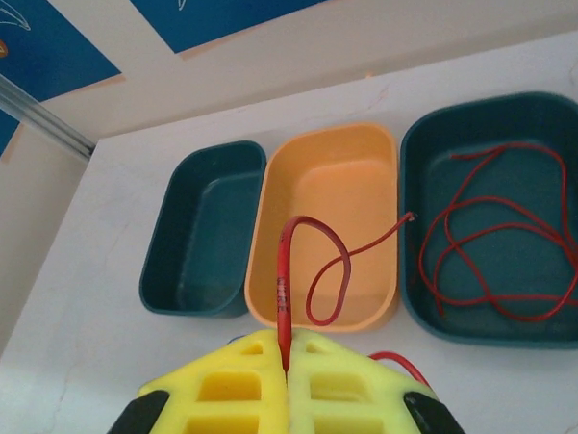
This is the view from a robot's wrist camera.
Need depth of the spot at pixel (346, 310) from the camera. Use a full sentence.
From where the picture was taken, the spot at pixel (346, 310) is about 41.8 centimeters away.
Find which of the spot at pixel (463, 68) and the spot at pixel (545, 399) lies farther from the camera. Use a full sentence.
Of the spot at pixel (463, 68) and the spot at pixel (545, 399), the more distant from the viewpoint is the spot at pixel (463, 68).
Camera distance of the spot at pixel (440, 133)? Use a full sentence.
The z-distance from the camera to the spot at pixel (440, 133) is 42.6 centimeters.
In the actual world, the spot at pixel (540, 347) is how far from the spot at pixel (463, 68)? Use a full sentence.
The spot at pixel (463, 68) lies at a distance from the spot at pixel (540, 347) of about 36.8 centimeters.
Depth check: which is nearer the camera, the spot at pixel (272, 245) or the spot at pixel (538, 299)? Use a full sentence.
The spot at pixel (272, 245) and the spot at pixel (538, 299) differ in depth, and the closer of them is the spot at pixel (538, 299).
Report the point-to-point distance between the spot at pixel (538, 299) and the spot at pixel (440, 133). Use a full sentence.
Measured point to point, the spot at pixel (538, 299) and the spot at pixel (440, 133) are 19.5 centimeters apart.
